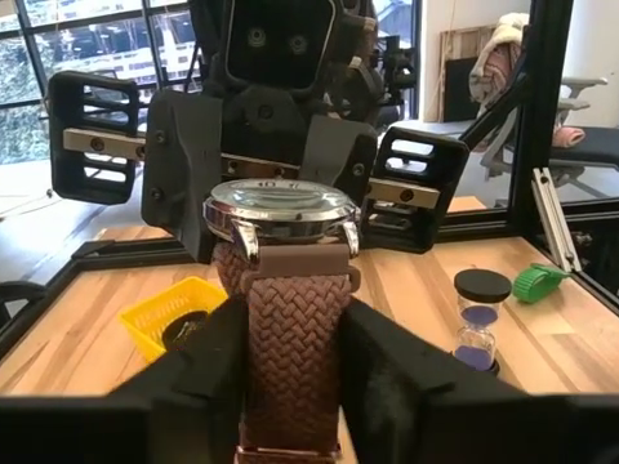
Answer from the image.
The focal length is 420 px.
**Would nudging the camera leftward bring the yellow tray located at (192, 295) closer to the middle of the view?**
Yes

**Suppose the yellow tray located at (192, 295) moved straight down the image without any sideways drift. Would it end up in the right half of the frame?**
No

